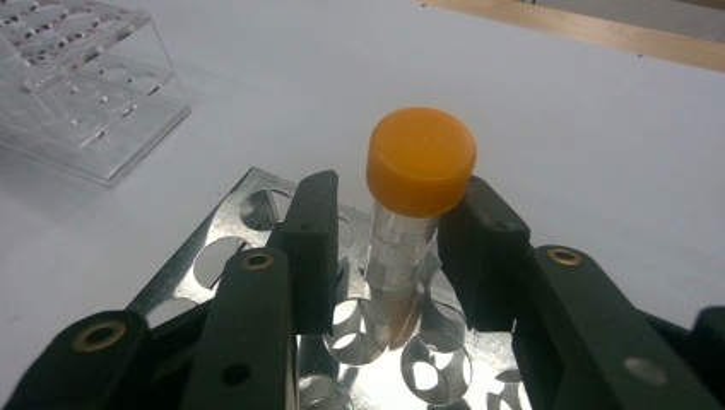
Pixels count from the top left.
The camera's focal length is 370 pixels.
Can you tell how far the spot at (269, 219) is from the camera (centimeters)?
~13 centimeters

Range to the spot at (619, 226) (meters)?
~0.22 meters

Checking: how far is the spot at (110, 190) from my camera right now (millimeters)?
~228 millimeters

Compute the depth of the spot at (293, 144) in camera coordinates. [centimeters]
~25 centimeters

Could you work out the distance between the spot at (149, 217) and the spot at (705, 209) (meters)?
~0.33 meters

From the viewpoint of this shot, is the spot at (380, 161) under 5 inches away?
yep

